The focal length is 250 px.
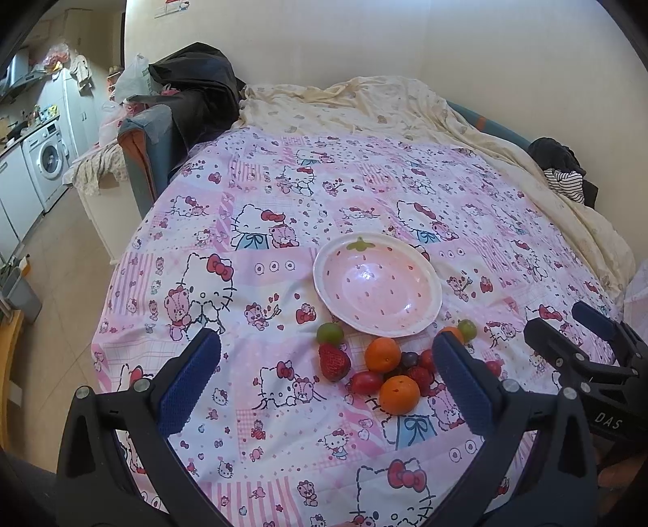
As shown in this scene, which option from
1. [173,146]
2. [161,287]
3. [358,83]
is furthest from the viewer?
[358,83]

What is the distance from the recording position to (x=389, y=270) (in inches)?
16.05

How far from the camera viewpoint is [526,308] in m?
0.345

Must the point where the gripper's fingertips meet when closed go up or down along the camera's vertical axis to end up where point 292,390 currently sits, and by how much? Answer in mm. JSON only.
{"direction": "down", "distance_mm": 105}

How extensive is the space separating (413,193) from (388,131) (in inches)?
24.29

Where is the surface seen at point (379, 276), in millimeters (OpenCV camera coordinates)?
(87, 26, 394)

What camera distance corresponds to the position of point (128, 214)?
2.067 ft

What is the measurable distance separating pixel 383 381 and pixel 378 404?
0.028 meters

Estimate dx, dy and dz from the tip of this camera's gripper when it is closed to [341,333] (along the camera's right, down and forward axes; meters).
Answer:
(0.019, 0.053, 0.157)

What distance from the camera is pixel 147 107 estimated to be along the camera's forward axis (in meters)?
0.471

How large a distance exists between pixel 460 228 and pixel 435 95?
1.253 meters

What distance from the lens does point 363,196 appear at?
539 millimetres

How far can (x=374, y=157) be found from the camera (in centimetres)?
68.9

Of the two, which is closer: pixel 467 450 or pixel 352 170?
pixel 467 450

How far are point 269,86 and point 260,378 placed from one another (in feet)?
5.092

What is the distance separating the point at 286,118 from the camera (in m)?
1.001

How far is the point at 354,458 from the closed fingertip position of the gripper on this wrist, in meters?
0.157

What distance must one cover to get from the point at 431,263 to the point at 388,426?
28.0 cm

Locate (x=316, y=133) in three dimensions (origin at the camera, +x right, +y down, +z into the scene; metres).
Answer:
(-0.035, -0.484, 0.873)

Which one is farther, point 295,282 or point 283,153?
point 283,153

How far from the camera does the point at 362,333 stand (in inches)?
12.21

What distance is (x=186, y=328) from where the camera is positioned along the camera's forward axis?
0.273m

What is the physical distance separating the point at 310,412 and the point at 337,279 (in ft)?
0.654

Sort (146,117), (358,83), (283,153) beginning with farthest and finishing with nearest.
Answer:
(358,83) → (283,153) → (146,117)

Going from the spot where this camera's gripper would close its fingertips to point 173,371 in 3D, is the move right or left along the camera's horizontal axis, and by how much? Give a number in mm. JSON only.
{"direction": "left", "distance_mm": 56}

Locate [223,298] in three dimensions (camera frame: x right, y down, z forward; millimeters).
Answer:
(-135, 50, 308)
